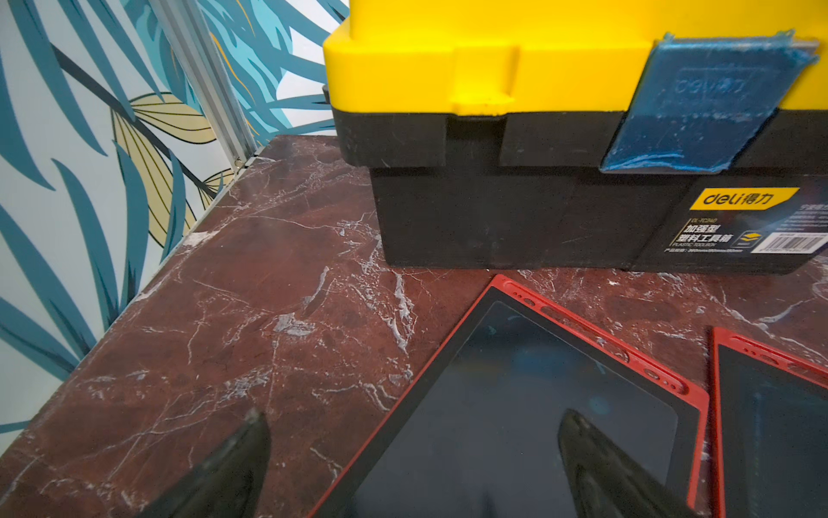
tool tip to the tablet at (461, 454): 8 centimetres
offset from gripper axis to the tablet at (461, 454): 3 centimetres right; 7 centimetres down
